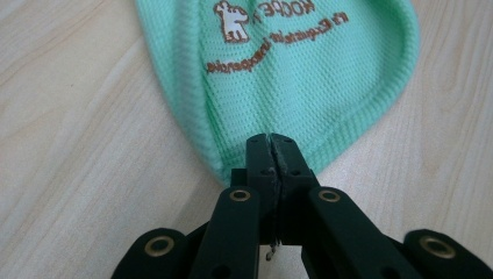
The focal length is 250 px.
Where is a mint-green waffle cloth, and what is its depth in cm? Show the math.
Pixel: (288, 68)
Edge pixels: (164, 92), (400, 92)
Apparent size = 400 − 164 = 236 px
Actual size ≈ 10.9 cm
Distance from the camera = focal length × actual size ÷ apparent size = 250 × 10.9 ÷ 236 = 11.5 cm
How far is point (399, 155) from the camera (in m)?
0.13
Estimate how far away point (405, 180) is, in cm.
12.3
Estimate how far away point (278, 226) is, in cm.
7.6
